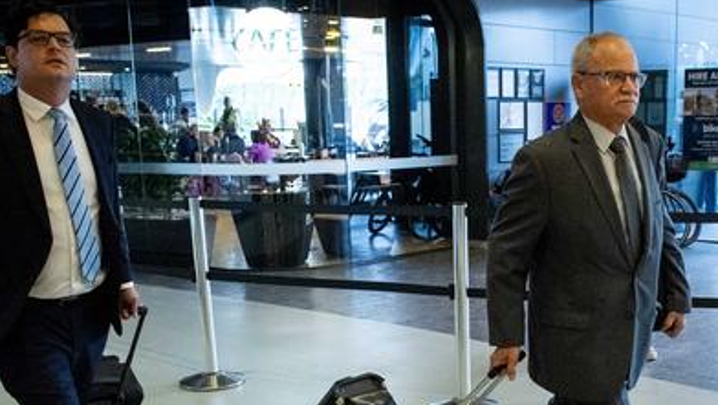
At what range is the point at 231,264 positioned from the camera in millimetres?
8646

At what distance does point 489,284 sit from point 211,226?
6.62 metres

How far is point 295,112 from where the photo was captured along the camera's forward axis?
8387mm

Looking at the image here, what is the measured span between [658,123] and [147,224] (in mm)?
6333

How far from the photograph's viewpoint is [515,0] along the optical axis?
10.00m

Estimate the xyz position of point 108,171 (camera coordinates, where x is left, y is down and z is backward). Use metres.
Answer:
(0.83, -0.10, -2.88)

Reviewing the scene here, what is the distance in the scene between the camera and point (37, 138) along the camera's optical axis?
105 inches

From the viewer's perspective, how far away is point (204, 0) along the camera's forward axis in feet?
26.9

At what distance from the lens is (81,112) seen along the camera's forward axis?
283cm

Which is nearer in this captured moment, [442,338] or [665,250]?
[665,250]

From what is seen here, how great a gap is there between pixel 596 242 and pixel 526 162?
0.94ft

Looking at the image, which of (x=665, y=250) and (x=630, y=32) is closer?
(x=665, y=250)

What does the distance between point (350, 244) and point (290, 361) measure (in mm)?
3938

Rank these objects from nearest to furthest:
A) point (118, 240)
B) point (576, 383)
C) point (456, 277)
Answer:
point (576, 383), point (118, 240), point (456, 277)

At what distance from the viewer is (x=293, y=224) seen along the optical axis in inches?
336

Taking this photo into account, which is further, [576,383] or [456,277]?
[456,277]

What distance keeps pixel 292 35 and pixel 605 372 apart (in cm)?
646

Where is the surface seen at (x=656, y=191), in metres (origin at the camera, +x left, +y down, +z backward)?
(-0.85, -0.03, -2.40)

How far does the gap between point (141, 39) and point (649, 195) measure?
7414mm

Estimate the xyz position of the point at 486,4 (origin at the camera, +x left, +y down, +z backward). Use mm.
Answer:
(-1438, -2223, -9688)

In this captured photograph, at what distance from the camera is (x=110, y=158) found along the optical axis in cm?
292

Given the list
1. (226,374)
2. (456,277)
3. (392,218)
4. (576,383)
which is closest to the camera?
(576,383)

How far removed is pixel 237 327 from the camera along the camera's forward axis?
20.4 feet
